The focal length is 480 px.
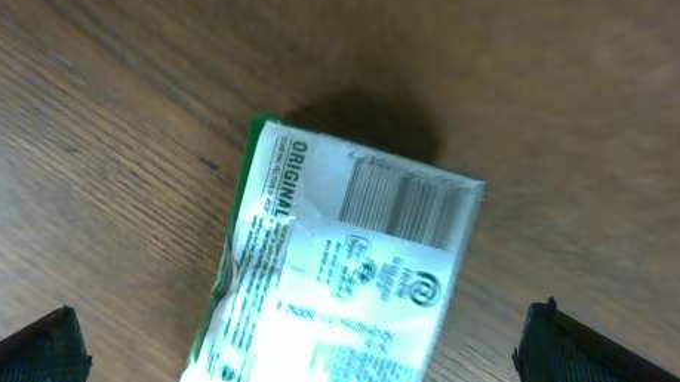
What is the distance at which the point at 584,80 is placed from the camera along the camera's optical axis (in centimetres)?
14.0

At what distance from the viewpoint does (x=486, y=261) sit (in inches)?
5.69

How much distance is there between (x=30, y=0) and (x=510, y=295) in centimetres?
16.1

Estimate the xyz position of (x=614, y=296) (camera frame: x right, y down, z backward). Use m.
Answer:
(0.081, 0.031, -0.149)

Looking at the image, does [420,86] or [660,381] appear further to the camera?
[420,86]

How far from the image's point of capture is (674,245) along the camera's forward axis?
5.84 inches

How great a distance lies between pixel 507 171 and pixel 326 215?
0.063 meters

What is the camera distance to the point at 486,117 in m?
0.139

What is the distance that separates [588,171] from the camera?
0.143m

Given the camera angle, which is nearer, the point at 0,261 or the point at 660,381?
the point at 660,381

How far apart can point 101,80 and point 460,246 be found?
10.5 centimetres

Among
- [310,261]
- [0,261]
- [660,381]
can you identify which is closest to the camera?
[660,381]

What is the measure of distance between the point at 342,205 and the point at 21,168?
0.095 metres

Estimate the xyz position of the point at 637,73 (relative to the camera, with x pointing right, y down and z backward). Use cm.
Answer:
(8.5, -3.4, -14.1)

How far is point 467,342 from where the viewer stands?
5.81 inches

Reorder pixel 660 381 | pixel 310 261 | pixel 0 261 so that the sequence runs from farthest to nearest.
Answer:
pixel 0 261, pixel 310 261, pixel 660 381

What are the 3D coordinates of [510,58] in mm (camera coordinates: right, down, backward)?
(48, -38, -137)

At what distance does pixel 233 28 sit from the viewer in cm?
13.0

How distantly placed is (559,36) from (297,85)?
0.248 ft

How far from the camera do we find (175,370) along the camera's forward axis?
0.142 metres

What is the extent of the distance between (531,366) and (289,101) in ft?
0.283

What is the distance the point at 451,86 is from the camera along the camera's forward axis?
0.449 feet

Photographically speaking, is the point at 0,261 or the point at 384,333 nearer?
the point at 384,333
